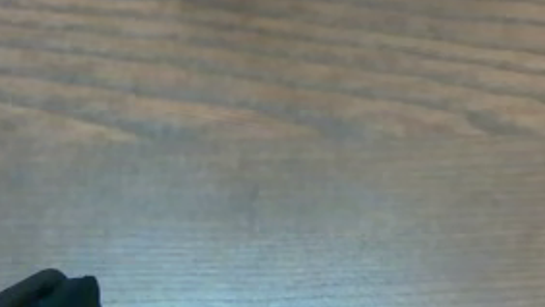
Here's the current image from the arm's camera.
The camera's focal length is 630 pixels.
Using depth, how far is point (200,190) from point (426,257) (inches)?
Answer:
4.7 in
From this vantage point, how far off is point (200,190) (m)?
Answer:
0.321 m
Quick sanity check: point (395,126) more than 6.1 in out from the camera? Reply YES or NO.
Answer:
YES
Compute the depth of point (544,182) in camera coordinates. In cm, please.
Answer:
32.7 cm
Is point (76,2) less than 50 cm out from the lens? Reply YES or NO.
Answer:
YES
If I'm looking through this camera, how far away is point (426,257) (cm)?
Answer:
32.6 cm
